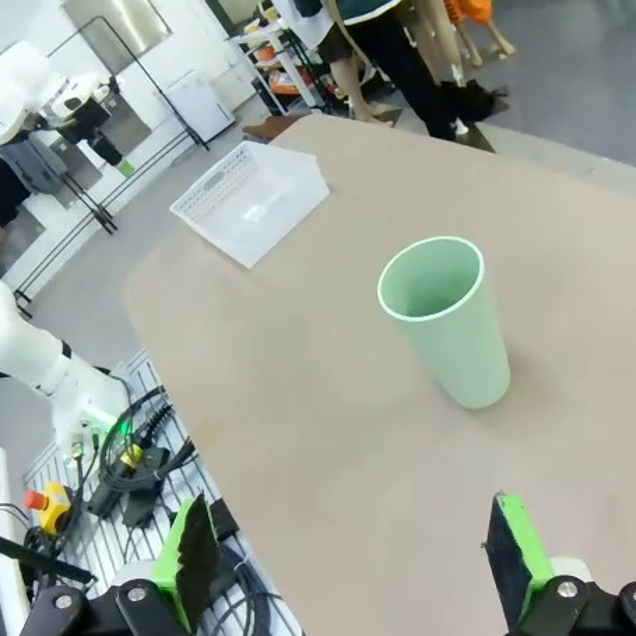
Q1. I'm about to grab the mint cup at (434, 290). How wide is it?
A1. About 0.077 m

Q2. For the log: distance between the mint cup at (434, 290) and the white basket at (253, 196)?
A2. About 0.621 m

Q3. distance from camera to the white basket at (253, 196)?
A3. About 0.950 m

